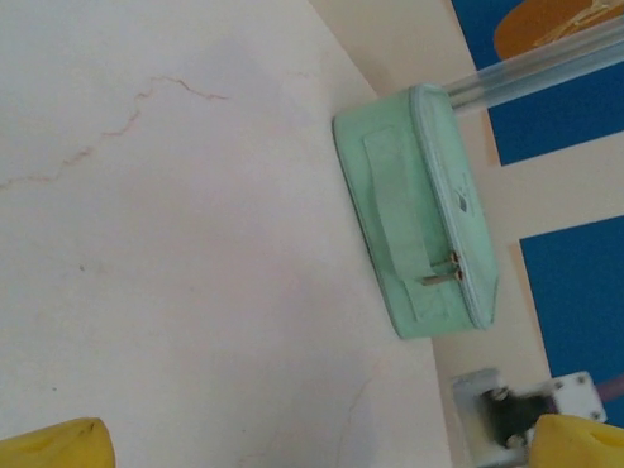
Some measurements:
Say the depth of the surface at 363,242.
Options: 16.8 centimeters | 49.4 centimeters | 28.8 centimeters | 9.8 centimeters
49.4 centimeters

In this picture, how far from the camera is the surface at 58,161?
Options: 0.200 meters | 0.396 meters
0.200 meters

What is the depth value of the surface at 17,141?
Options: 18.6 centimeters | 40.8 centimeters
18.6 centimeters

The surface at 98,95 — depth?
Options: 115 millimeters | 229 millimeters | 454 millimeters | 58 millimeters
229 millimeters

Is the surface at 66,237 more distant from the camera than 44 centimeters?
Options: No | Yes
No

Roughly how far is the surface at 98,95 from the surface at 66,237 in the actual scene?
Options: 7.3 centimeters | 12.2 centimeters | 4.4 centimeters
7.3 centimeters

